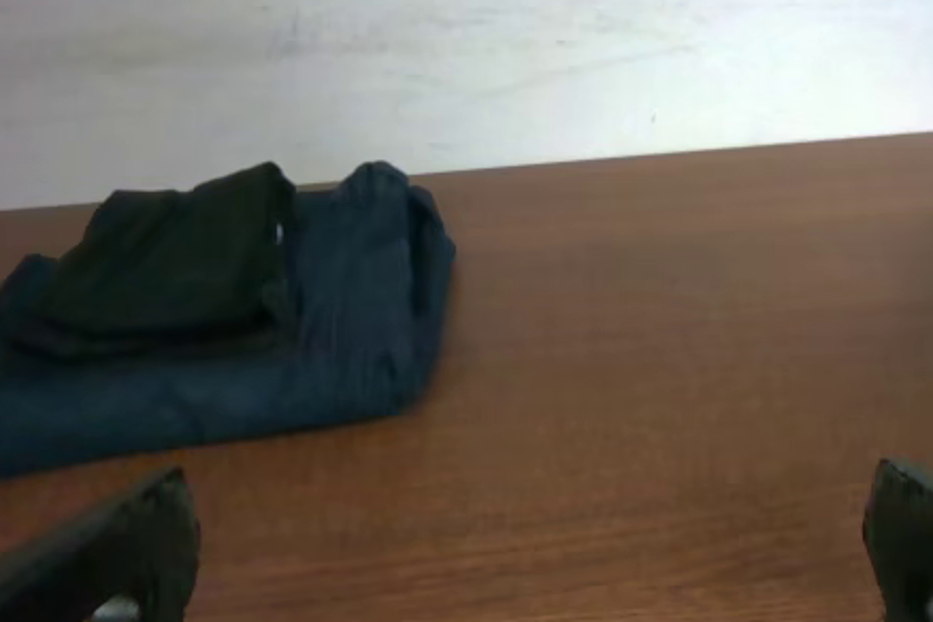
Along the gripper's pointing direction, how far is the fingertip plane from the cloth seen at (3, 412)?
18.5cm
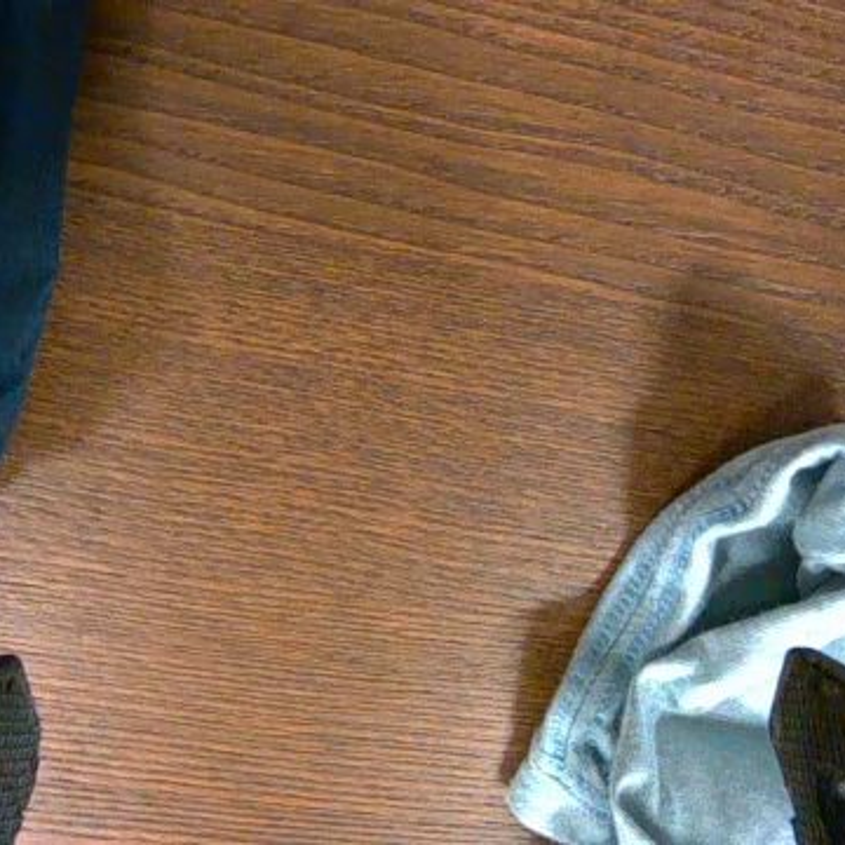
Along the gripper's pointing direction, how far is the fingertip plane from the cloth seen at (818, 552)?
5.3cm
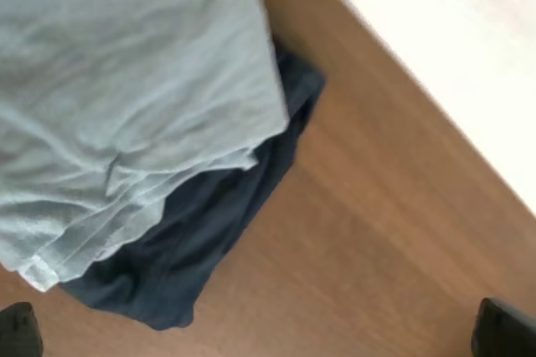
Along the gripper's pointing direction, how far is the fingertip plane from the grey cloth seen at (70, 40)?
16.7cm
